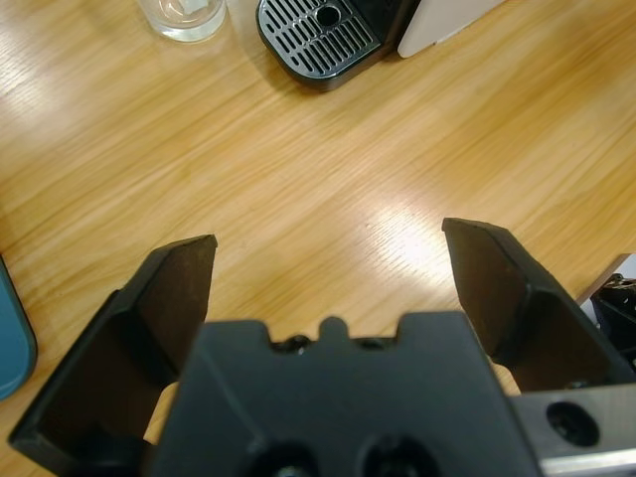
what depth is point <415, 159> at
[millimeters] That's 259 millimeters.
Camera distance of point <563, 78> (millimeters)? I'd estimate 285 millimeters.
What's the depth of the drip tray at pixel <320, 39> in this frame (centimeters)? It's roughly 23 centimeters from the lens.
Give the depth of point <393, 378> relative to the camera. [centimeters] About 5 centimeters.
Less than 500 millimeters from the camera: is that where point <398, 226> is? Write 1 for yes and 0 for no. 1
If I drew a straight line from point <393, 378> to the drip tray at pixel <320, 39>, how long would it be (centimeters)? It comes to 26 centimeters.
